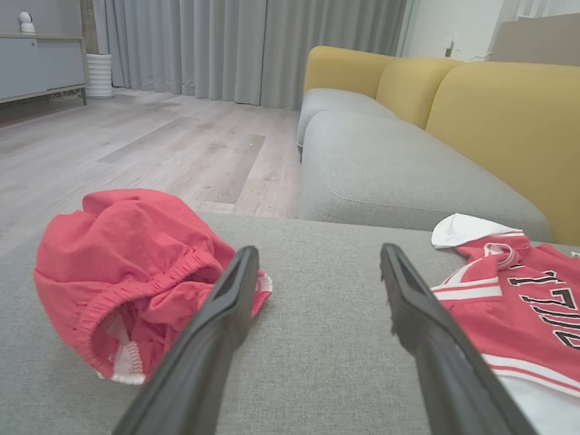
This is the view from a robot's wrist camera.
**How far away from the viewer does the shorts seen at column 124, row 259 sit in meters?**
0.23 metres or so.

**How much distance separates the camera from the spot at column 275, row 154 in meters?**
The depth is 2.03 metres.

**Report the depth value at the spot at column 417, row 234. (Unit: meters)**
Somewhere near 0.45 metres.

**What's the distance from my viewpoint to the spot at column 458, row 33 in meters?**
1.99 metres or so.

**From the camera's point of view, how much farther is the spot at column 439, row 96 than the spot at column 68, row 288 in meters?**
1.28 metres behind.

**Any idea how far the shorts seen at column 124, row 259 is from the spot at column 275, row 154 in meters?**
Best guess: 1.84 metres.

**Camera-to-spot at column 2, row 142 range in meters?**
Looks like 1.70 metres.

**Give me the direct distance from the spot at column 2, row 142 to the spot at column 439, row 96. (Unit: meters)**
About 2.24 metres apart.

